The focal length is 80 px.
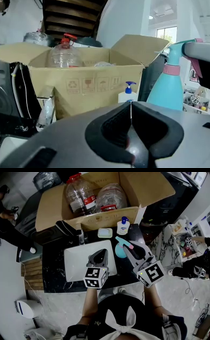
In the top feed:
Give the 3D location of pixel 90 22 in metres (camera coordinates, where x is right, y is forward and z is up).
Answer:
(-0.445, 1.614, 1.427)

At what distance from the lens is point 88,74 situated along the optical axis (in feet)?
1.041

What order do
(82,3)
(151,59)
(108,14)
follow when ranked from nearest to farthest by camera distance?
(151,59) < (82,3) < (108,14)

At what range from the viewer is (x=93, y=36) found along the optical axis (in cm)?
199.9

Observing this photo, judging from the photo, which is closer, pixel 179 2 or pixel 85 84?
pixel 85 84

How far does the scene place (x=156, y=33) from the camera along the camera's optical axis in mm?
2900

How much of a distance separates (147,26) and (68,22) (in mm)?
1797

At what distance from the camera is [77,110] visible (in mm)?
391

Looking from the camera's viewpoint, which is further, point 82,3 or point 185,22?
point 82,3

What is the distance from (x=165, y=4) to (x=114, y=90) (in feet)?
10.025

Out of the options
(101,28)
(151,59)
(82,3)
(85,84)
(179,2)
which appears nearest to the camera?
(85,84)

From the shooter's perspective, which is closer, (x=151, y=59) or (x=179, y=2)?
(x=151, y=59)

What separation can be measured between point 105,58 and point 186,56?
2.649 feet

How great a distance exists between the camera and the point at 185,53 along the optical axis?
0.078 metres

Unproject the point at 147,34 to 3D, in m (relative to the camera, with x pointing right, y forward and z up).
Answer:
(0.385, 0.586, 0.465)

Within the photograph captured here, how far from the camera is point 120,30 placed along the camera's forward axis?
0.901m

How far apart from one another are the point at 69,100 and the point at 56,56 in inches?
13.16

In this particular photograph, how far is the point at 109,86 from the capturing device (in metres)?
0.368

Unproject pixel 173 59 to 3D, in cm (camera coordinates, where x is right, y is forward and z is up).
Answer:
(11.3, 9.9, 3.7)

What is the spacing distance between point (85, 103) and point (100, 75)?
150 millimetres

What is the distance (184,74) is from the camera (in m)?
0.799

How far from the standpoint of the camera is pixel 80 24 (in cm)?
160.7

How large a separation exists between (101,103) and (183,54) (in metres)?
0.377
